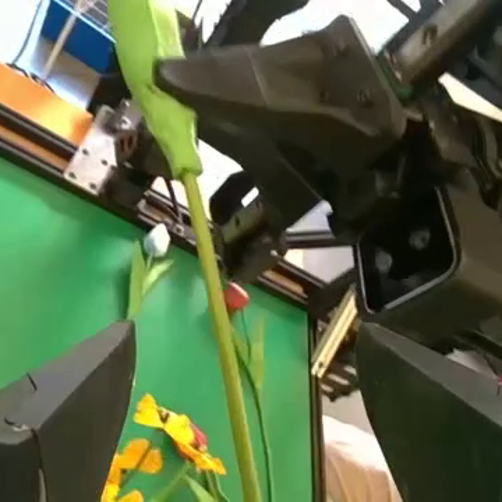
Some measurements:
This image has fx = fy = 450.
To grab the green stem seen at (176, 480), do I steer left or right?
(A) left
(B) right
(A)
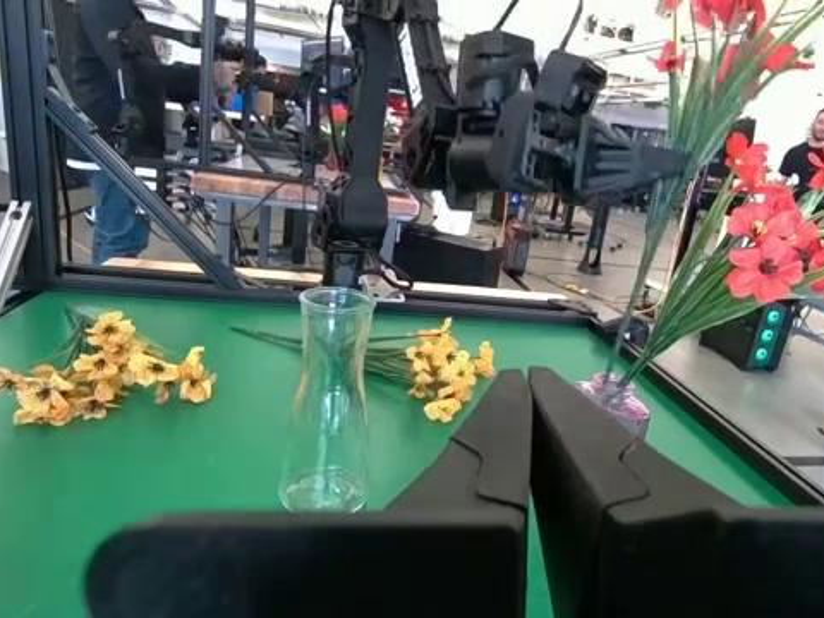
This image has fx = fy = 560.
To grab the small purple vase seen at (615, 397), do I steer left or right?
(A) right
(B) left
(A)
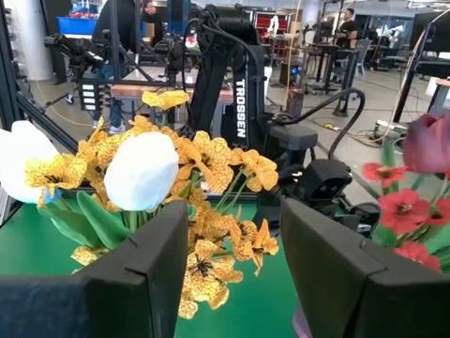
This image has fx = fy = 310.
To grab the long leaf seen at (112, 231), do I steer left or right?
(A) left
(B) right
(A)
